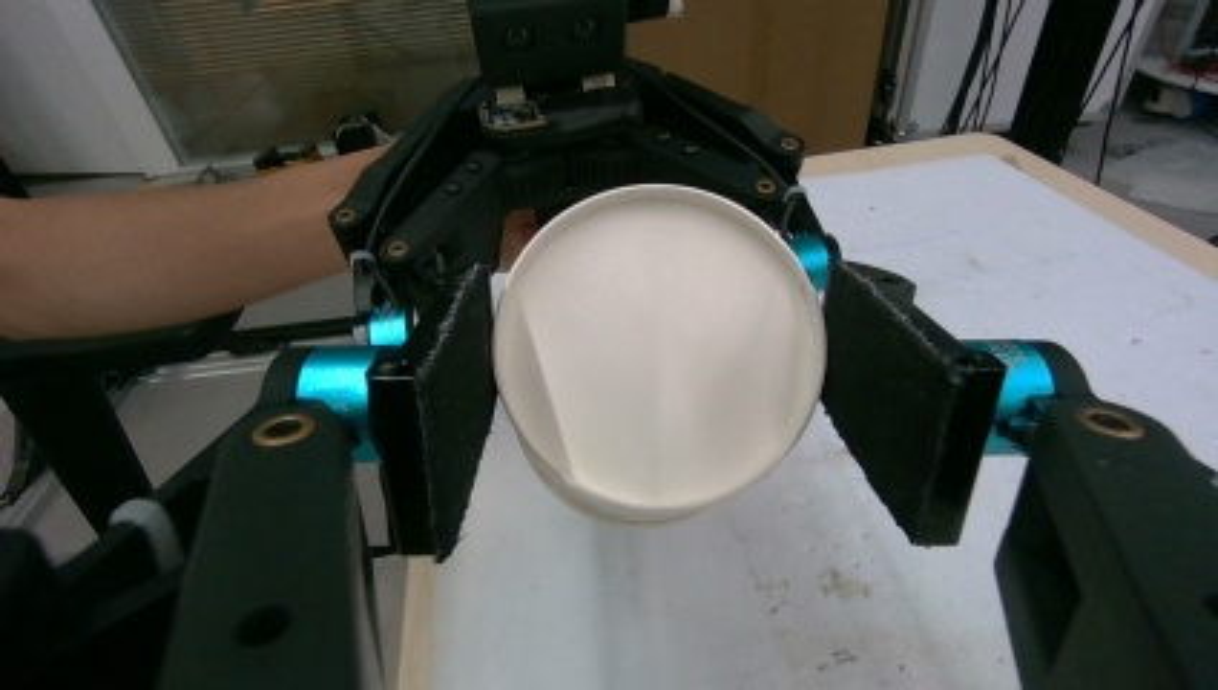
Q1. From this photo, how wide is the paper cup? A rough figure will do.
A1. 0.05 m

Q2. Work out how far the paper cup is from the camera's viewpoint. A rough figure will do.
A2. 0.10 m

